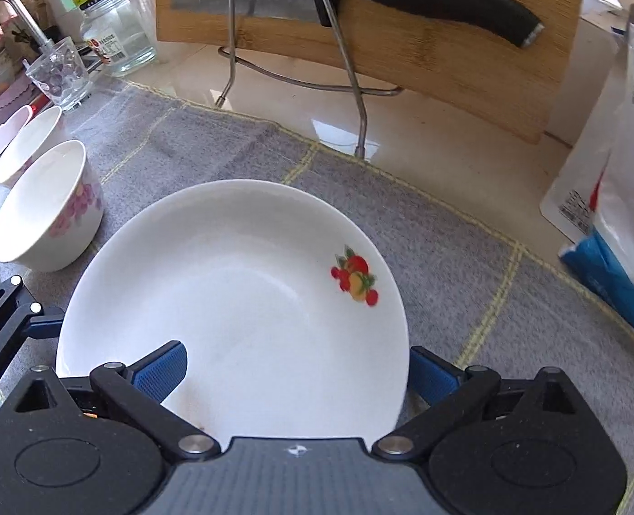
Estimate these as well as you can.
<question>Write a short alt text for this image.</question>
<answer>A robot gripper reaching for a dish on a countertop covered with a grey cloth.</answer>
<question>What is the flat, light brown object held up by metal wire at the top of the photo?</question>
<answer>It looks like a wooden cutting board on a wire stand.</answer>
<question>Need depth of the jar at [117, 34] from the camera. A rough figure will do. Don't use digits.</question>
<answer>Thirty-one centimetres.</answer>
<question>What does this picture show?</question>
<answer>A black gripper is positioned around a large white dish on a grey cloth, with small bowls, glassware and a wooden board on a metal stand around it.</answer>
